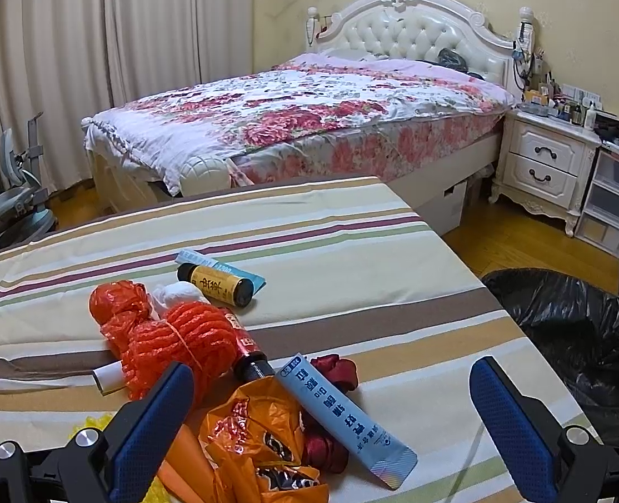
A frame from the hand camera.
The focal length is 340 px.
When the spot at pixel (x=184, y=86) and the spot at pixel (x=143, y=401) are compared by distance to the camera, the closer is the spot at pixel (x=143, y=401).
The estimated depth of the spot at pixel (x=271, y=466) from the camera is 13.1 centimeters.
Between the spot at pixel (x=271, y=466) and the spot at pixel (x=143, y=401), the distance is 7.8 centimeters.
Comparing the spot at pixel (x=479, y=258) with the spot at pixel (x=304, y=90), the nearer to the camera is the spot at pixel (x=304, y=90).
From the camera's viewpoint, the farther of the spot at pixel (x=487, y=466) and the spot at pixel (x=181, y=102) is the spot at pixel (x=181, y=102).
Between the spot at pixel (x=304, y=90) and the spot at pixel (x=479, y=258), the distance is 97.8 centimeters.
